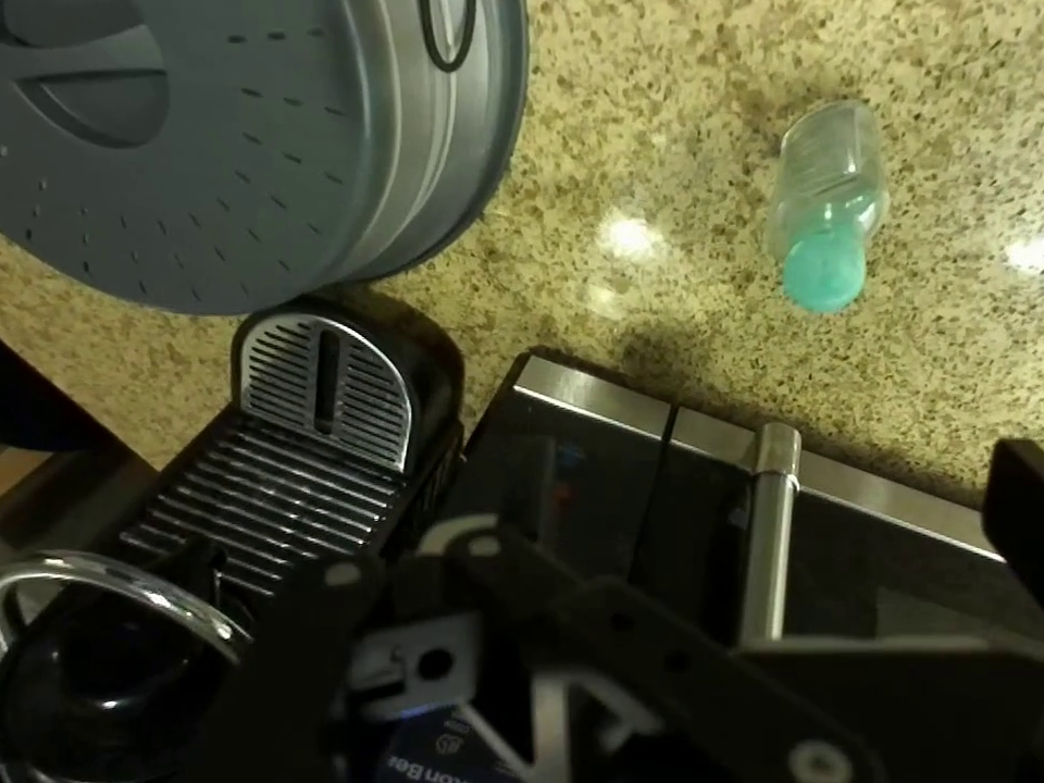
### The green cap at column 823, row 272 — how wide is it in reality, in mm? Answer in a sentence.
To grasp the green cap at column 823, row 272, the gripper must open about 22 millimeters.

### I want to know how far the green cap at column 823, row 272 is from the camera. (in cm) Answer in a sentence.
In this image, the depth of the green cap at column 823, row 272 is roughly 22.2 centimeters.

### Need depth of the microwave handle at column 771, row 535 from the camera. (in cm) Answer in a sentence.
Measured from the camera, the microwave handle at column 771, row 535 is 28.9 centimeters away.

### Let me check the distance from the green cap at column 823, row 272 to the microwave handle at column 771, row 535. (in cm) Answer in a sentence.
The Euclidean distance from the green cap at column 823, row 272 to the microwave handle at column 771, row 535 measures 10.8 centimeters.

